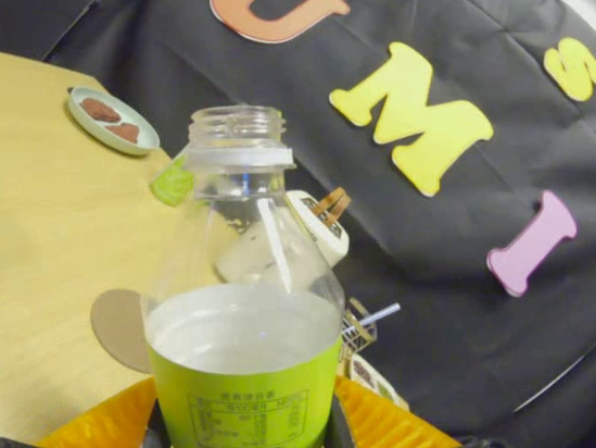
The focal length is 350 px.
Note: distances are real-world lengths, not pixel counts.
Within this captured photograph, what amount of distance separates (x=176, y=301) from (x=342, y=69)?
0.804m

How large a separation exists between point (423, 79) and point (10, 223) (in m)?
0.867

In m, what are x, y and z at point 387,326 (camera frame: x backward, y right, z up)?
(-0.804, 0.224, -0.282)

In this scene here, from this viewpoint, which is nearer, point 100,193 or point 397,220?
point 100,193

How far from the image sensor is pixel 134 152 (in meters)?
0.579

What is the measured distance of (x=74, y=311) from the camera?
25.7 centimetres

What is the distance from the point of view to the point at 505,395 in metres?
0.751

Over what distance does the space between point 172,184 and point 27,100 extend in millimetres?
340

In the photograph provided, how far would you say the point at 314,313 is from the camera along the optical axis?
0.095 meters

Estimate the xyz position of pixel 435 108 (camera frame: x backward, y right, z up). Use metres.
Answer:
(-0.752, 0.339, 0.317)

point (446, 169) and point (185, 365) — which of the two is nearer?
point (185, 365)

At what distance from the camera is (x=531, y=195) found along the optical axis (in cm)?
75.0

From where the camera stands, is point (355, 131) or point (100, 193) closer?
point (100, 193)

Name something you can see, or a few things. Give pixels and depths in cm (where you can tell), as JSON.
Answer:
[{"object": "small plate", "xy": [113, 120], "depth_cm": 58.7}, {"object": "small wire basket", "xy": [357, 326]}, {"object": "wooden table", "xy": [2, 168], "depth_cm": 29.8}, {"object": "round brown coaster", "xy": [118, 330], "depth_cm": 28.1}]

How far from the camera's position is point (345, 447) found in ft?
0.284

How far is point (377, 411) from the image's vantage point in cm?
10.6

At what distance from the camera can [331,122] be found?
0.762 meters

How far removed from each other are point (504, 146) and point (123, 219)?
2.806 ft
